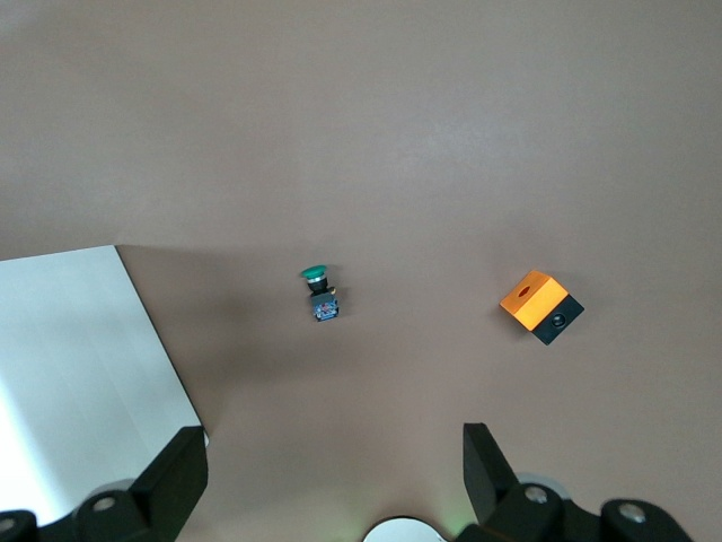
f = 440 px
(1) How far off is the green-capped button at (319, 293) from whoever took this picture?
a) 113 centimetres
b) 65 centimetres
c) 22 centimetres
d) 37 centimetres
Solution: b
(2) Guess how far the surface at (478, 27) is from the lens.
a) 13 centimetres
b) 60 centimetres
c) 6 centimetres
d) 28 centimetres
Solution: b
(3) Between the orange square box at (540, 306) and the table at (335, 452), which is at greater depth?
a) the orange square box
b) the table
Solution: b
